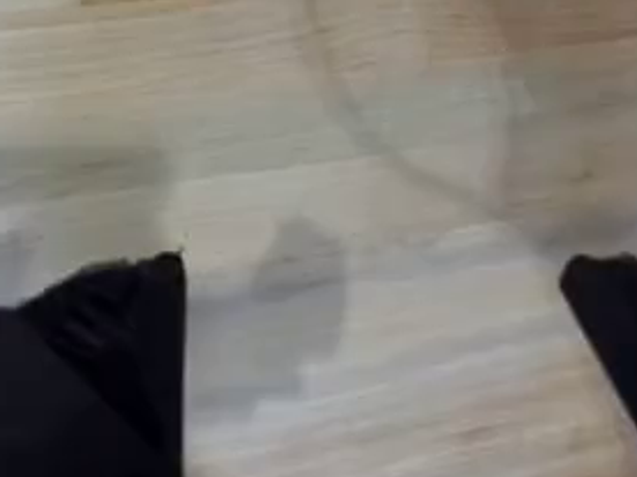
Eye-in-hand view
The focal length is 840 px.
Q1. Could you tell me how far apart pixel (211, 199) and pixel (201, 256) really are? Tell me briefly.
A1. The distance of pixel (211, 199) from pixel (201, 256) is about 2.9 cm.

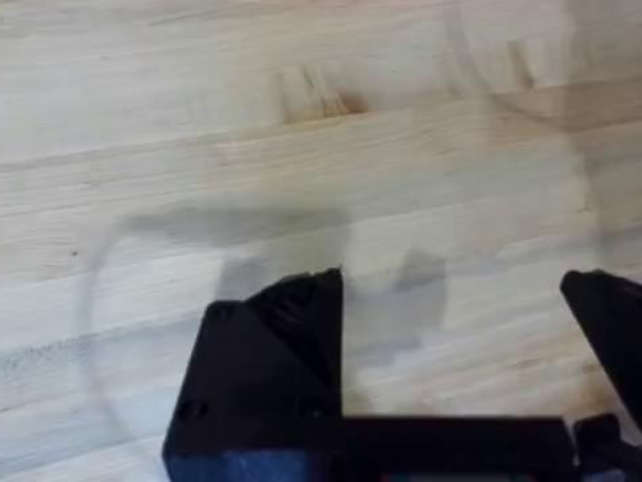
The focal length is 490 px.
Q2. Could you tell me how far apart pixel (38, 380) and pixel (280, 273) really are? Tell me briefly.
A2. The distance of pixel (38, 380) from pixel (280, 273) is about 19.9 cm.

